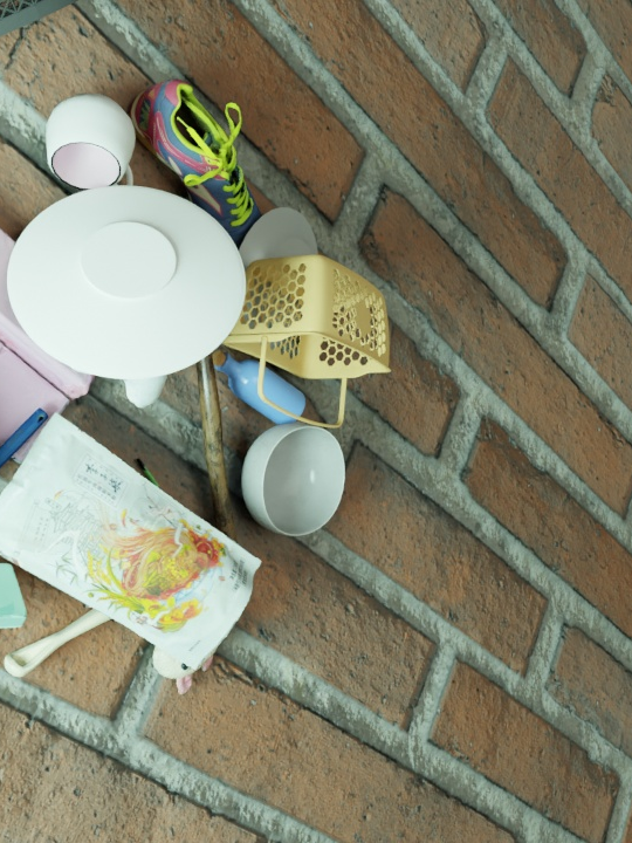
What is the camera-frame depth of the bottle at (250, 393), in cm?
124.8
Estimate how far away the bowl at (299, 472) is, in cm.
126.1
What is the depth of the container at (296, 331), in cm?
120.2
